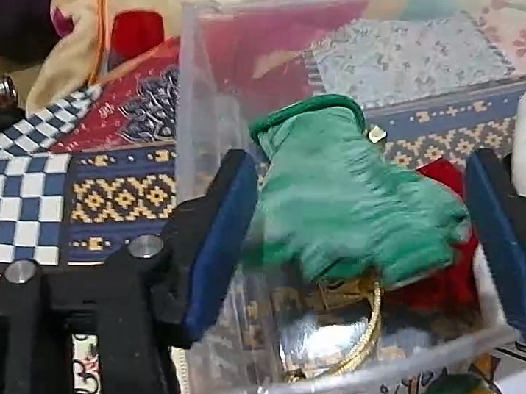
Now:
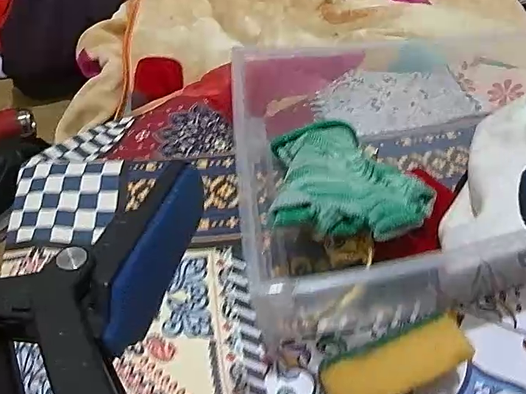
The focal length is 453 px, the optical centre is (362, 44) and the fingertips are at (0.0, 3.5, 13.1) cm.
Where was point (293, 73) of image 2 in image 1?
[284, 26]
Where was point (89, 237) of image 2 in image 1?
[31, 257]
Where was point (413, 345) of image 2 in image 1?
out of view
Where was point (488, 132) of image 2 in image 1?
out of view
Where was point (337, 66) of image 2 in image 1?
[336, 16]
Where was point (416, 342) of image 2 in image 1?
out of view
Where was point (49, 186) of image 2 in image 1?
out of view
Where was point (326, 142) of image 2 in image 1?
[319, 130]
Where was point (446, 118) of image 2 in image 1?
[471, 81]
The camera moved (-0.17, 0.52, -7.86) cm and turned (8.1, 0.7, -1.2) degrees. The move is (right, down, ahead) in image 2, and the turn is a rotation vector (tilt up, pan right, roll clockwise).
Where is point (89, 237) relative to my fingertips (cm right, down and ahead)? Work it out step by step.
Match in image 1: (31, 257)
Lens distortion: too large to triangulate
Depth by eye ≈ 22.1 cm
Right of the camera ≈ -16.7 cm
Down from the camera ≈ 11.8 cm
Offset = (right, down, depth) - fingertips = (-16.7, 11.8, 22.1) - (0.0, 3.5, 13.1) = (-16.7, 8.3, 9.0) cm
Between the fingers? no
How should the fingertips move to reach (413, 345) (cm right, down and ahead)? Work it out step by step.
Match in image 1: out of view, so can't triangulate
Depth by eye ≈ 16.3 cm
Right of the camera ≈ 2.2 cm
Down from the camera ≈ 12.9 cm
Offset = (right, down, depth) - fingertips = (2.2, 12.9, 16.3) - (0.0, 3.5, 13.1) = (2.2, 9.4, 3.2) cm
Between the fingers? no
